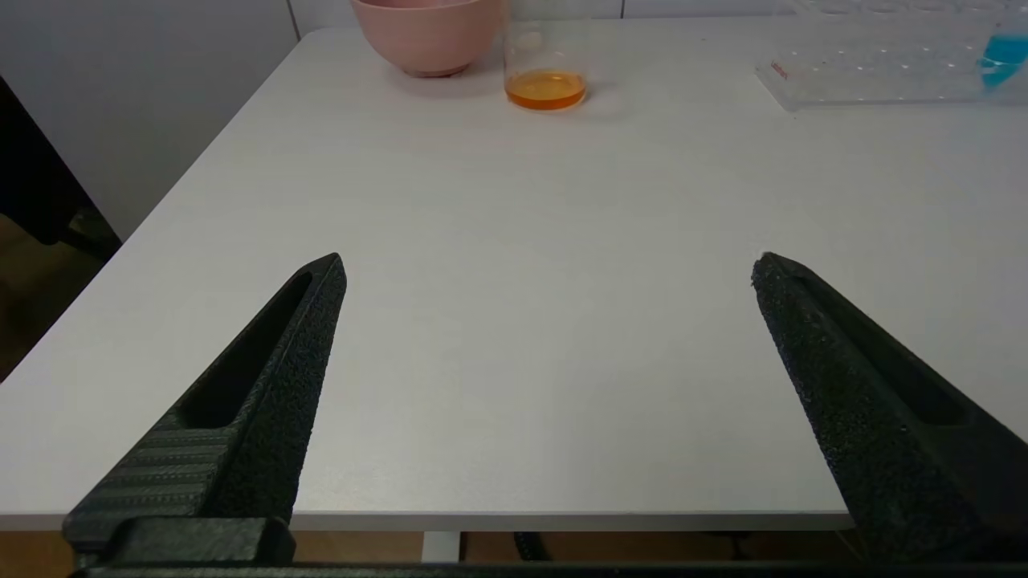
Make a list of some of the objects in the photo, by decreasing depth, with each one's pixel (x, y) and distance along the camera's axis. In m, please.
- glass with orange liquid: [546, 42]; 0.546 m
- pink bowl: [422, 38]; 0.462 m

